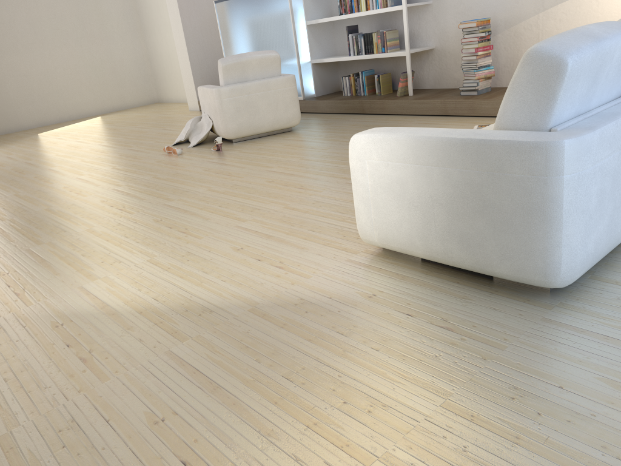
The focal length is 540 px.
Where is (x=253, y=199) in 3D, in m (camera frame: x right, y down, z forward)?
(-0.37, -0.22, 3.52)

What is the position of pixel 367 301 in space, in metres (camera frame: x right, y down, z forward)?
(0.22, 0.26, 2.02)

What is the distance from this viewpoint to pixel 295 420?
1457mm

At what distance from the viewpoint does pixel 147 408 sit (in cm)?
159

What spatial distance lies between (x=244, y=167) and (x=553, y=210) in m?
3.10

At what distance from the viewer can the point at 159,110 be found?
9.99m

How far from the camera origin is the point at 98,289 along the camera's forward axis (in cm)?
249

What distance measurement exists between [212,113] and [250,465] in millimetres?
4735

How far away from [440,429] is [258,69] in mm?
4751

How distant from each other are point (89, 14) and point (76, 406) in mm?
10491

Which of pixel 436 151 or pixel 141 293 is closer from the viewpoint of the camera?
pixel 436 151

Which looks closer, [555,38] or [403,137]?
[555,38]

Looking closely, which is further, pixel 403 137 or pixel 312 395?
pixel 403 137

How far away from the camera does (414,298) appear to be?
199cm

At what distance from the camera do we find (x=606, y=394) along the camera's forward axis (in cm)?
139

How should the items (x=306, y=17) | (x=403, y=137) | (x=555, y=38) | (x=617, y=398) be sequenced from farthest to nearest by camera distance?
(x=306, y=17) → (x=403, y=137) → (x=555, y=38) → (x=617, y=398)

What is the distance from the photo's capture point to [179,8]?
8359mm

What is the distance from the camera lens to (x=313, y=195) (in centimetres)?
342

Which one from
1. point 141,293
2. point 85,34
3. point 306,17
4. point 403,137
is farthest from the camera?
point 85,34

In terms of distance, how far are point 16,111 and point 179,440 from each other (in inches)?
399

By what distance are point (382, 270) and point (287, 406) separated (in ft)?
2.92

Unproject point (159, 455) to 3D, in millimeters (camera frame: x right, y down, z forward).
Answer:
(-394, 579, 1402)

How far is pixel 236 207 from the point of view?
3.40 m
